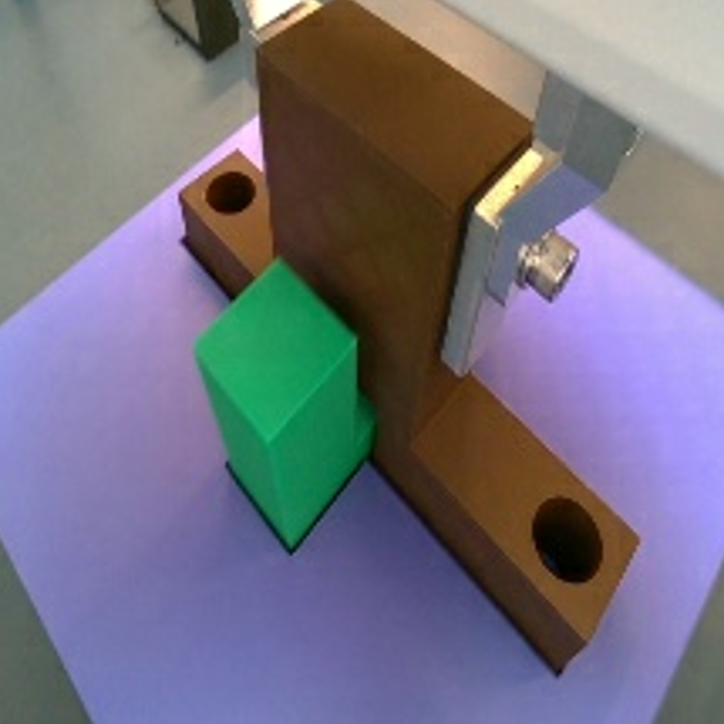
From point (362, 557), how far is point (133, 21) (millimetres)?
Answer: ~360 mm
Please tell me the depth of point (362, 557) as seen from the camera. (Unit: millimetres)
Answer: ~166 mm
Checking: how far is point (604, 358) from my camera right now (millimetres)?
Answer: ~198 mm
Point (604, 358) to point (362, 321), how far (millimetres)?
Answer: ~100 mm
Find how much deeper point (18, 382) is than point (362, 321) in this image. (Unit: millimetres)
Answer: ~34 mm
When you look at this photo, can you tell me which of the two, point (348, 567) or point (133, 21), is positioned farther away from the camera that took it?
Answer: point (133, 21)
